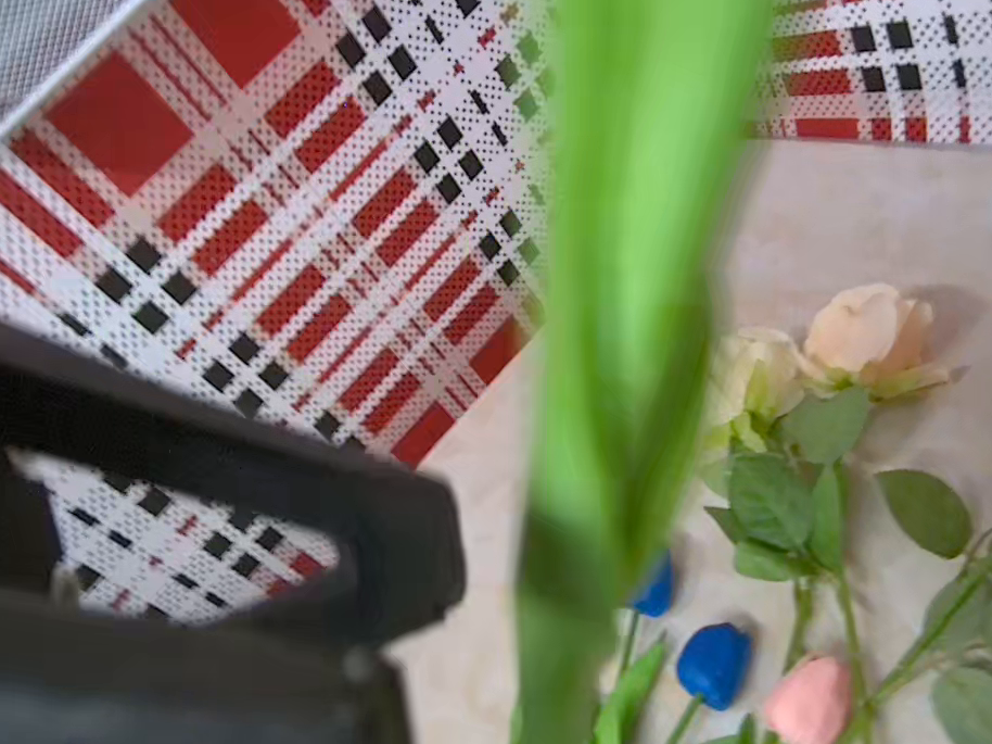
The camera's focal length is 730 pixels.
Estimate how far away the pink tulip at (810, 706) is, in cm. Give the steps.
Actual span ~ 4.5 cm
Opposite edges: (785, 742), (843, 661)
Apparent span = sqrt((843 - 785)**2 + (742 - 661)**2) = 100 px
Depth = focal length * actual span / apparent span = 730 * 4.5 / 100 = 32.9 cm
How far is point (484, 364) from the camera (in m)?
0.770
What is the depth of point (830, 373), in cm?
44.8
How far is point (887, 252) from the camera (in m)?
0.523
